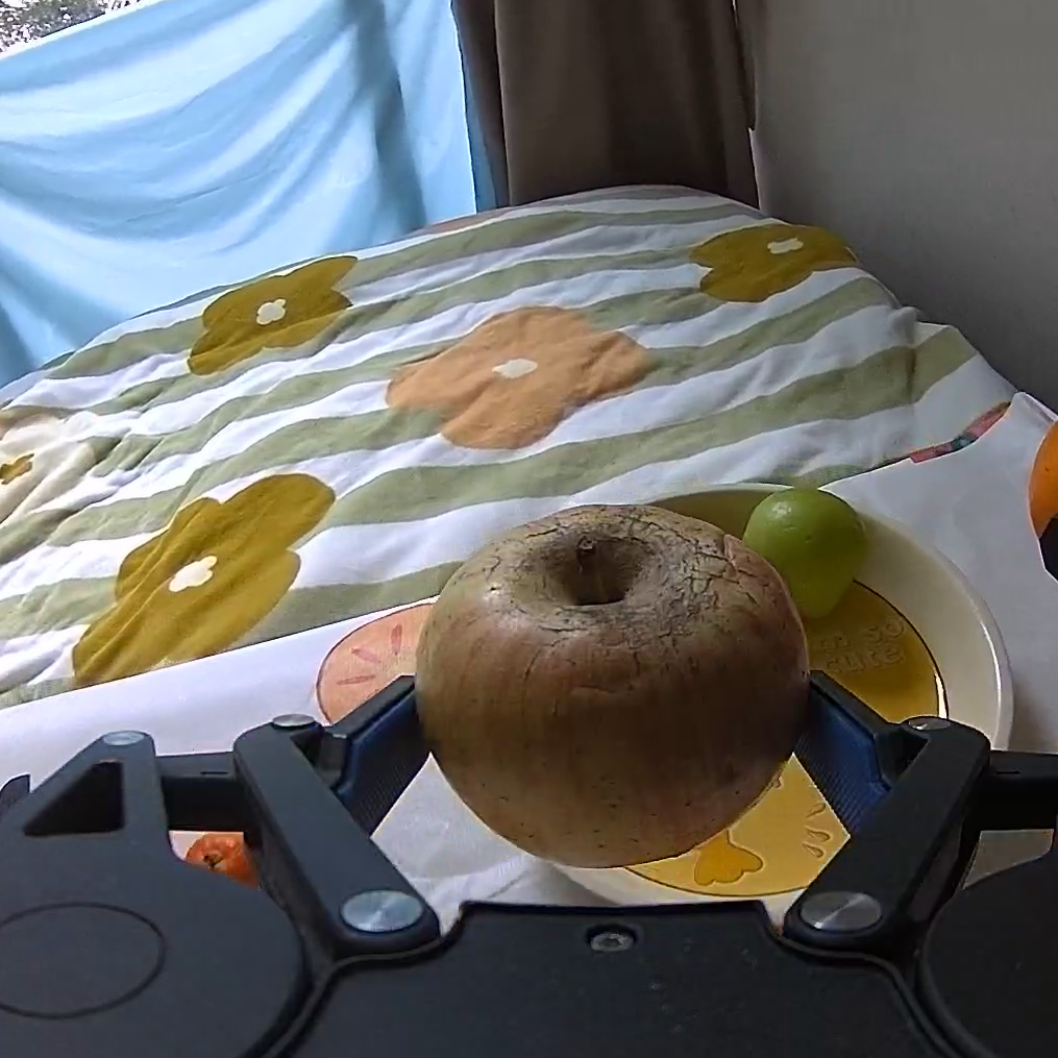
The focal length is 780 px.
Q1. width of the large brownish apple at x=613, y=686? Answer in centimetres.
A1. 6.5cm

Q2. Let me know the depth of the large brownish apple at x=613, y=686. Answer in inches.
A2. 4.4in

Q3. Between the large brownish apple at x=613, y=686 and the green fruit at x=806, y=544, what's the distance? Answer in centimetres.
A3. 20.4cm

